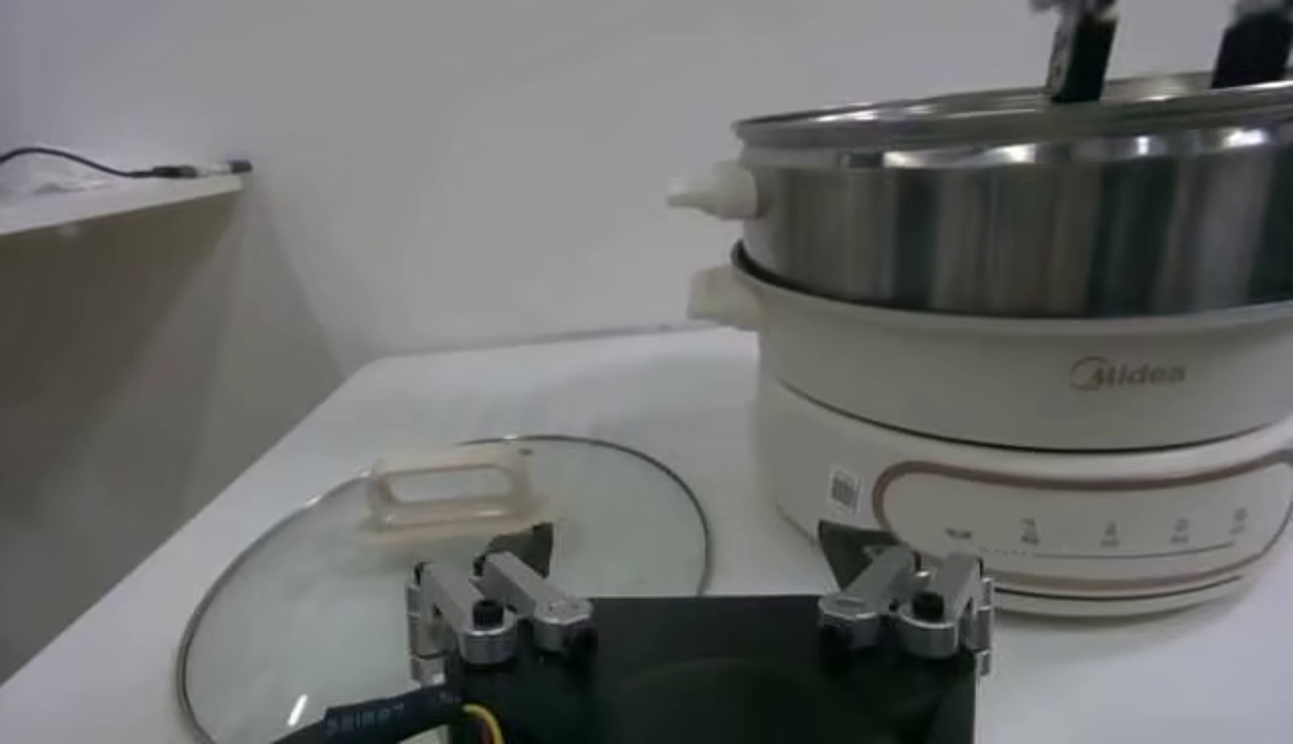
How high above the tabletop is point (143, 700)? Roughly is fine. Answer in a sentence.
Relative to the tabletop, the height of point (143, 700) is 0mm.
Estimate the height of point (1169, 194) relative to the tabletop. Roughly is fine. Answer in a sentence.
Point (1169, 194) is 192mm above the tabletop.
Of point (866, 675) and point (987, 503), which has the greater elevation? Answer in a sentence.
Of point (866, 675) and point (987, 503), point (866, 675) is higher.
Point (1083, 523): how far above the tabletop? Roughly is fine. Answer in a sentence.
Measured up from the tabletop, point (1083, 523) is at 62mm.
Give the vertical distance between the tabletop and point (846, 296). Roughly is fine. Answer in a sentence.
Relative to the tabletop, the height of point (846, 296) is 150mm.
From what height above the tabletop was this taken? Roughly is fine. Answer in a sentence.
The camera is 235mm above the tabletop.
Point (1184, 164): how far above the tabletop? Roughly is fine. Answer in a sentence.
Relative to the tabletop, the height of point (1184, 164) is 201mm.
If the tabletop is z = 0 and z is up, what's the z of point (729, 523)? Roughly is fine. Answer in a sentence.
Measured up from the tabletop, point (729, 523) is at 0mm.
